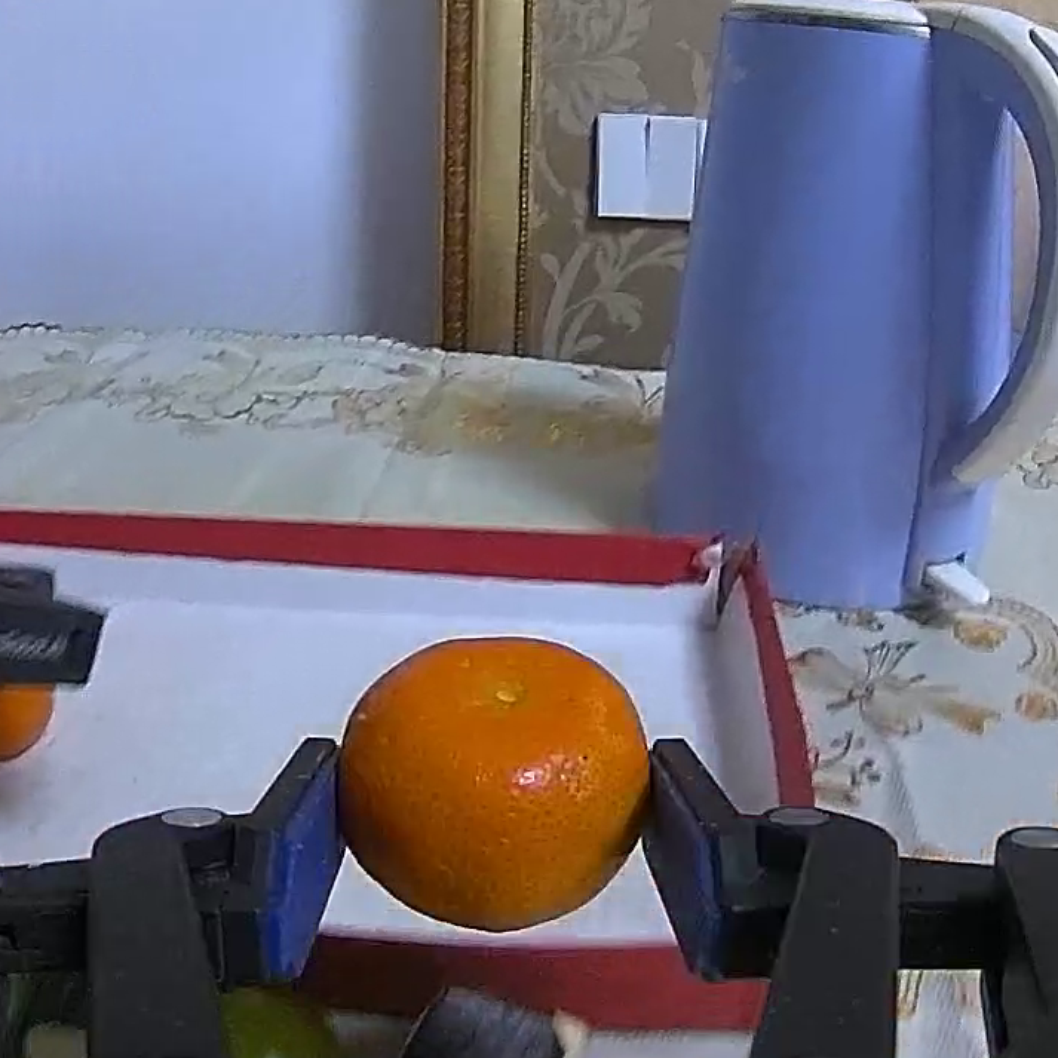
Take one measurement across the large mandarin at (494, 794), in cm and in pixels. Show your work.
Actual size ~ 3.6 cm
Endpoints: (494, 637), (494, 931)
Size in the image = 931 - 637 = 294 px
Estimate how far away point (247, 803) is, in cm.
30.6
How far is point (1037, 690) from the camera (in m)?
0.362
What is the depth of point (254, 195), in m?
0.998
